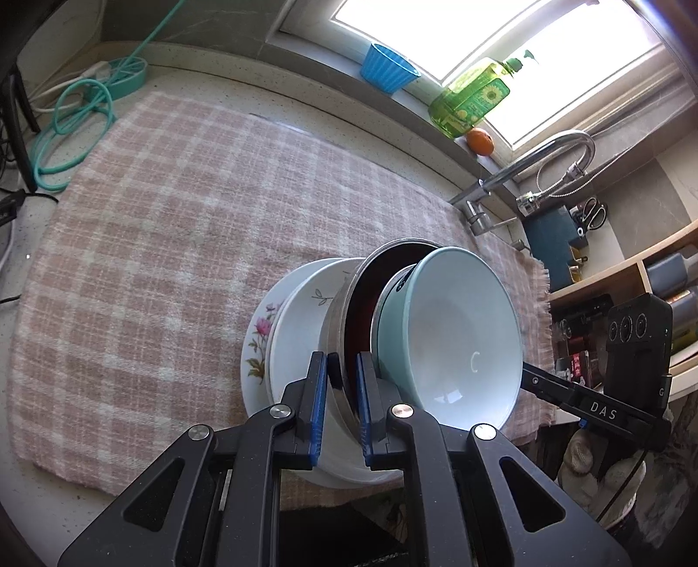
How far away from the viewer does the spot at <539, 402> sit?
about 17.6 in

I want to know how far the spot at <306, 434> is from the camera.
about 2.7 in

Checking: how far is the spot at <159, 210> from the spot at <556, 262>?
about 33.3 in

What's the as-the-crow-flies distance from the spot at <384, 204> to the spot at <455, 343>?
about 9.2 in

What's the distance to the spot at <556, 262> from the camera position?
about 22.6 in

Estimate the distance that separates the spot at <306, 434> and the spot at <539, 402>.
about 24.6 in

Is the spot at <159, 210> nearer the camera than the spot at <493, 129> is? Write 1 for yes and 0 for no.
1

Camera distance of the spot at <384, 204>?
about 13.5 in

